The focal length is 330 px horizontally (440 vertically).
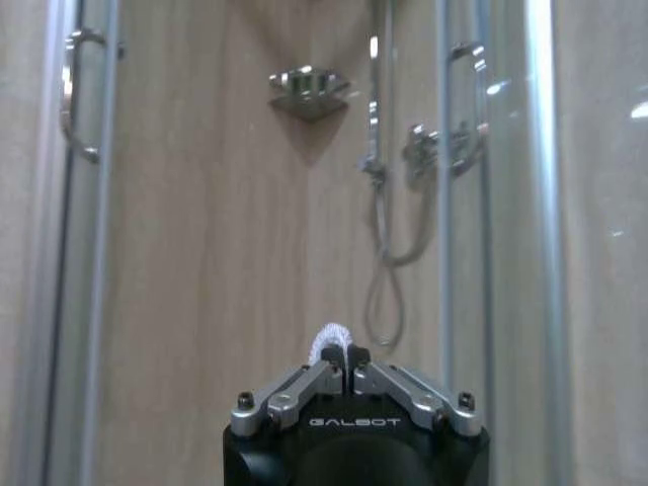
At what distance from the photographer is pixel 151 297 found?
3.231ft

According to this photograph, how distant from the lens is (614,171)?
28.38 inches

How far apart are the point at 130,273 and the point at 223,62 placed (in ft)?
2.084

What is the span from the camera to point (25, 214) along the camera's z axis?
82.5 centimetres

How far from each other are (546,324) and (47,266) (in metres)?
1.247

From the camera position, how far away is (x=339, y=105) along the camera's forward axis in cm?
133.0

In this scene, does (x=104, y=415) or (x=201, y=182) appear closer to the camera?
(x=104, y=415)

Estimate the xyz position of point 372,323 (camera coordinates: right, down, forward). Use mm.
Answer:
(156, 188, 1138)

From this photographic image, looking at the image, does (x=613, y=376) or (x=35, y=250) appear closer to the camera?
(x=613, y=376)

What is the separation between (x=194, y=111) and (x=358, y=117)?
0.587 m

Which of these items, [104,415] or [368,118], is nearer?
[104,415]

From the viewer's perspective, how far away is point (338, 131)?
52.50 inches

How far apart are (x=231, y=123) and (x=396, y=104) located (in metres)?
0.588

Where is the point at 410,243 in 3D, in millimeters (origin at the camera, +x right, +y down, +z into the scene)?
(271, -17, 1067)

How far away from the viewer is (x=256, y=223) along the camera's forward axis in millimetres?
1240

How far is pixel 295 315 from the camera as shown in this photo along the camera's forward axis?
133.7 centimetres

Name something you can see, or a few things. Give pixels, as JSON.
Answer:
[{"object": "towel", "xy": [331, 339]}]

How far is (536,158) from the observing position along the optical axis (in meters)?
0.814
